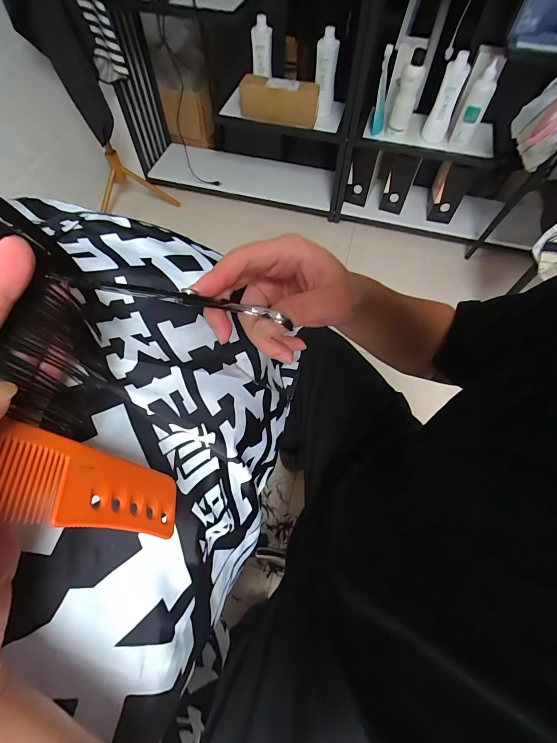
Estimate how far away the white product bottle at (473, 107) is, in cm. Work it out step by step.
Edge pixels: (498, 56), (455, 146)
Actual span ≈ 33.7 cm
Span in pixels = √((498 − 455)² + (146 − 56)²) = 100 px
Focal length ≈ 330 px
Depth = focal length × actual span / span in pixels = 330 × 33.7 / 100 = 111.2 cm
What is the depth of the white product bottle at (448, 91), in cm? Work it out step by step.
Edge pixels: (465, 50), (429, 143)
Actual span ≈ 34.0 cm
Span in pixels = √((465 − 429)² + (143 − 50)²) = 100 px
Depth = focal length × actual span / span in pixels = 330 × 34.0 / 100 = 112.2 cm
